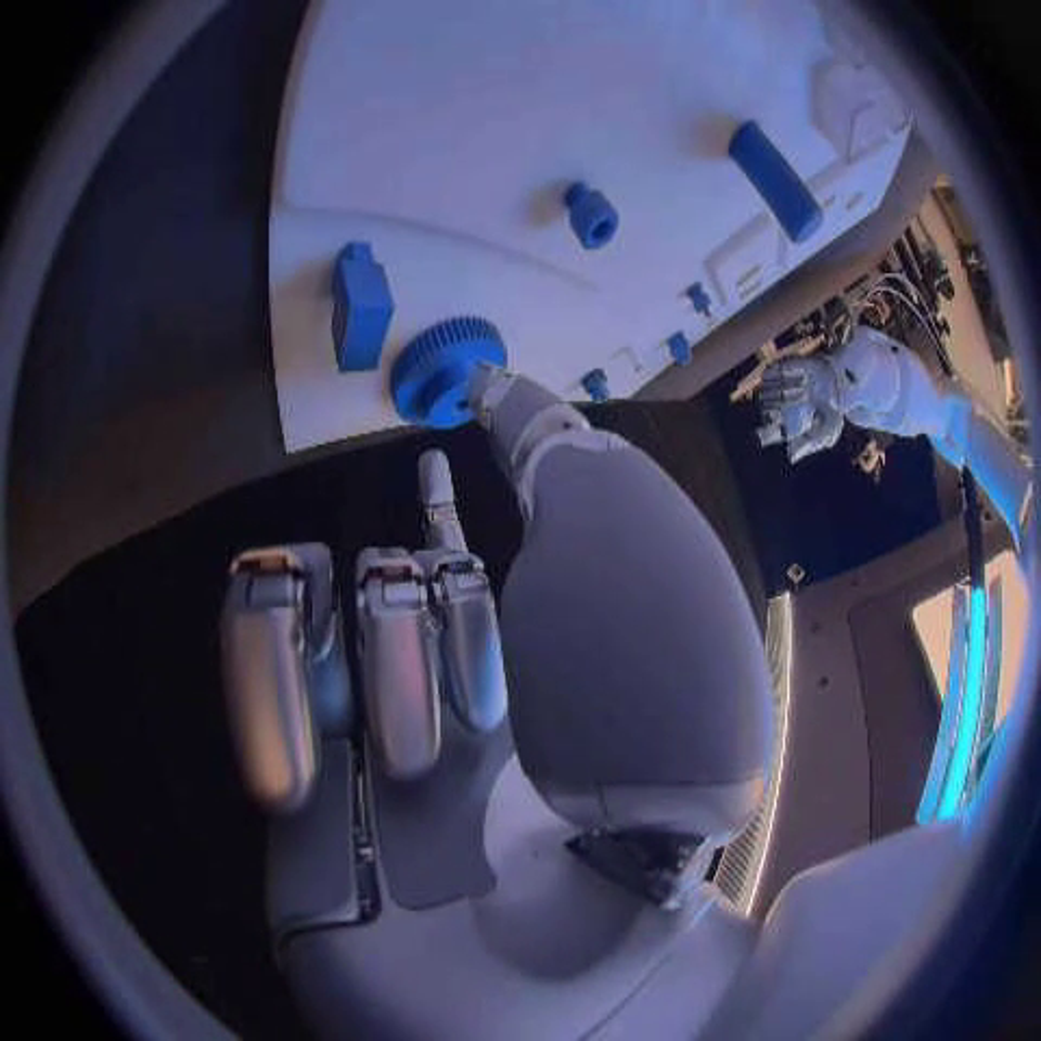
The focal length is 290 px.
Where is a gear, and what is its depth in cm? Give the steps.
Position in the image: (450, 369)
Opposite edges: (411, 421), (481, 317)
Apparent size = sqrt((481 - 411)**2 + (421 - 317)**2) = 125 px
True size ~ 5.3 cm
Depth = focal length * true size / apparent size = 290 * 5.3 / 125 = 12.3 cm
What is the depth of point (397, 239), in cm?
6.7
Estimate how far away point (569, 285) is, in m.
0.120
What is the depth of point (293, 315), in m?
0.071
